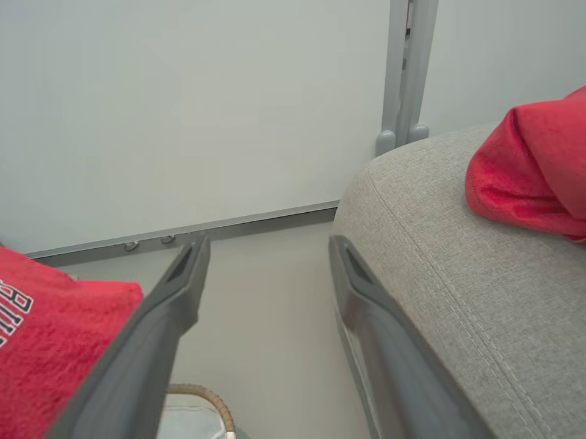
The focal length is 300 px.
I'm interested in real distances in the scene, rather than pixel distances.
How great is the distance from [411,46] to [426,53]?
0.033m

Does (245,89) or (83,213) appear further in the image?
(83,213)

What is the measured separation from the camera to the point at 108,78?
0.482m

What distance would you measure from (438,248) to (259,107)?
428mm

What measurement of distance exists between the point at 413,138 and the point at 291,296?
1.366 ft

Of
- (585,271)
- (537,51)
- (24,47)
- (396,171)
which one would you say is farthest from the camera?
(537,51)

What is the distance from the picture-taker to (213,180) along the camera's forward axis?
2.118ft

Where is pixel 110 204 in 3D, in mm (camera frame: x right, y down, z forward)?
(-414, -34, 637)

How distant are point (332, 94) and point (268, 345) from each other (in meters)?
0.483

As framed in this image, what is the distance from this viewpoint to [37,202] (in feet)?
1.976

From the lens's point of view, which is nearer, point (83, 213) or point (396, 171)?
point (396, 171)

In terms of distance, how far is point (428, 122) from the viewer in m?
0.646

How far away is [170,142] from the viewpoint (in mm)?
575

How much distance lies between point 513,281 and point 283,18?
0.486 metres

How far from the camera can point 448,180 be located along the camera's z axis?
29.8cm

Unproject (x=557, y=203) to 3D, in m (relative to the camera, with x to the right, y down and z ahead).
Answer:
(0.180, -0.011, 0.219)

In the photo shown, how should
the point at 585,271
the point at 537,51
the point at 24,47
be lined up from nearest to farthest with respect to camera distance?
the point at 585,271, the point at 24,47, the point at 537,51

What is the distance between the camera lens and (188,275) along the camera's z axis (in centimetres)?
8.6

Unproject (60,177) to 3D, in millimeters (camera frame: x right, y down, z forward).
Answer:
(-492, -89, 577)

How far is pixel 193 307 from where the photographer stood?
8.5 cm

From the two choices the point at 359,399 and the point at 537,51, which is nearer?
the point at 359,399

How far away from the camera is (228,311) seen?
608 mm

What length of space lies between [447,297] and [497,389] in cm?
6.4
